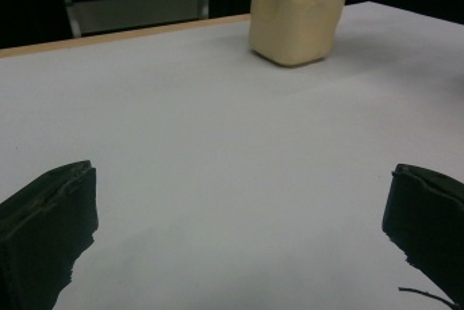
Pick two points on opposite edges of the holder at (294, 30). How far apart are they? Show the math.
Physical size ≈ 9.8 cm
Opposite edges: (249, 33), (334, 33)
Size in the image = 334 − 249 = 85 px
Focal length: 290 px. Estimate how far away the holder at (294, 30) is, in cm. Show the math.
Depth = focal length × physical size / size in the image = 290 × 9.8 / 85 = 33.4 cm
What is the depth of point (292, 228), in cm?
17.1
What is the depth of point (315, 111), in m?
0.270
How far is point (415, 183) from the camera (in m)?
0.076
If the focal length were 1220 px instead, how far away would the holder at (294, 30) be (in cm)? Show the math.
Depth = focal length × physical size / size in the image = 1220 × 9.8 / 85 = 140.7 cm
